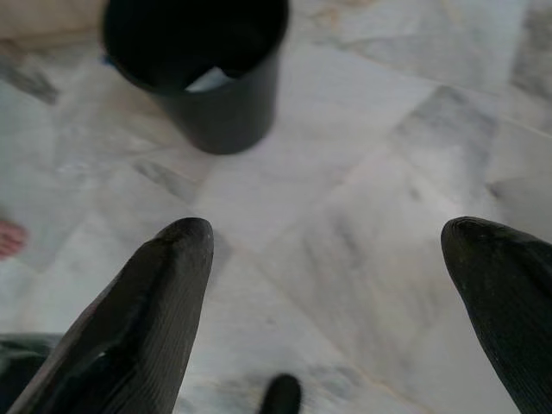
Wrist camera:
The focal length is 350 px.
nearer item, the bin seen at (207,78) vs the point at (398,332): the point at (398,332)
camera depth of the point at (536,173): 31.3 inches
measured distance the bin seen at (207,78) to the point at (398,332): 27.8 inches
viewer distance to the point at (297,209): 29.6 inches
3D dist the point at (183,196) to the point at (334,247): 13.7 inches
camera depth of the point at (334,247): 28.7 inches
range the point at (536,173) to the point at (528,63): 10.6 inches
